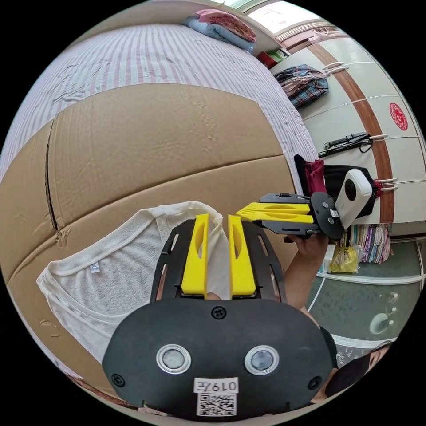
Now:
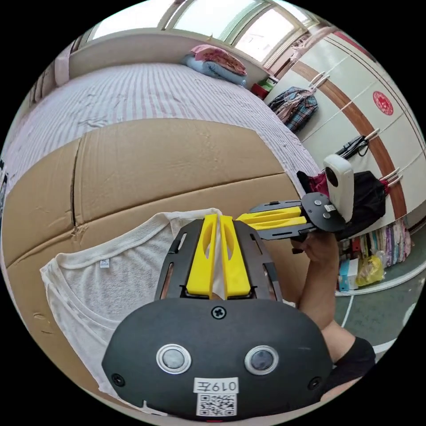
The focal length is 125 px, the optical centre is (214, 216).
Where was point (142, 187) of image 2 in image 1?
[122, 177]
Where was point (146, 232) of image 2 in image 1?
[131, 230]
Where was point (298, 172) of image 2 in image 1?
[296, 155]
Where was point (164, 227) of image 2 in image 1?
[150, 223]
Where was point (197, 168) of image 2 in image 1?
[187, 148]
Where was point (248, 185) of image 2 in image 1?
[243, 169]
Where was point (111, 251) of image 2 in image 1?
[98, 254]
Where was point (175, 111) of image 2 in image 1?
[166, 73]
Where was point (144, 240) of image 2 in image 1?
[130, 239]
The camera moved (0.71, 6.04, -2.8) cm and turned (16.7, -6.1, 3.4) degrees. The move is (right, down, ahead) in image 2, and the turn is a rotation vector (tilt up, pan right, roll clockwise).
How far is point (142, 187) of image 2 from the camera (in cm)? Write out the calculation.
Same point in image 1: (122, 177)
Lens distortion: too large to triangulate
Estimated depth: about 25.0 cm
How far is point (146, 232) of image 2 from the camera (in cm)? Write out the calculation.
Same point in image 1: (131, 230)
Lens distortion: too large to triangulate
Estimated depth: about 22.1 cm
